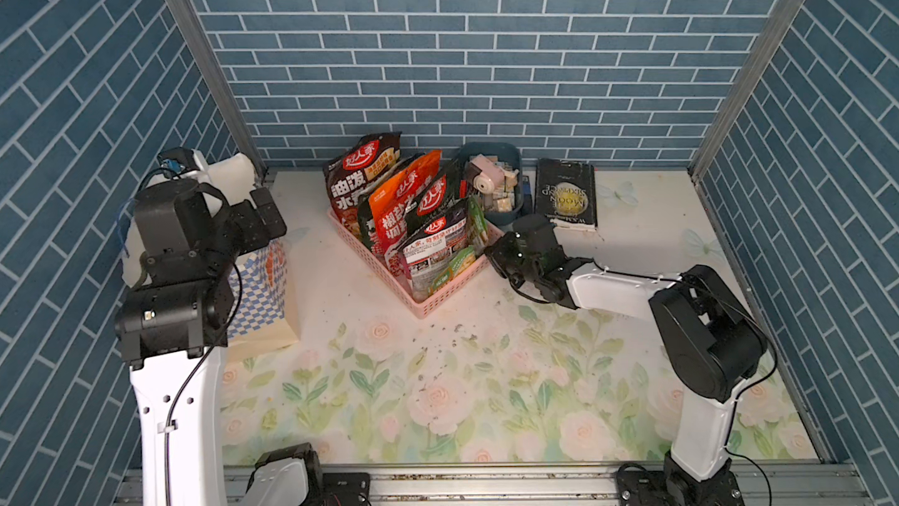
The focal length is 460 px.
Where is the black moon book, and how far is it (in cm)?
(565, 190), 117.1 cm
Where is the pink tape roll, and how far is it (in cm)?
(490, 178), 111.3 cm
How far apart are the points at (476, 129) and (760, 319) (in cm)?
78.6
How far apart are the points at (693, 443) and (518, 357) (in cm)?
35.9
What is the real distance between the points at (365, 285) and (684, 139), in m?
0.894
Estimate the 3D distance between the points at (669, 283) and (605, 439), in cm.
40.8
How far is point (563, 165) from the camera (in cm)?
123.1
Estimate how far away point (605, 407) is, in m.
0.849
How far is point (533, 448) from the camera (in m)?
0.806
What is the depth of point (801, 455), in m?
0.807
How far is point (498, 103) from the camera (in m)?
1.117
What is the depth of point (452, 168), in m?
0.893
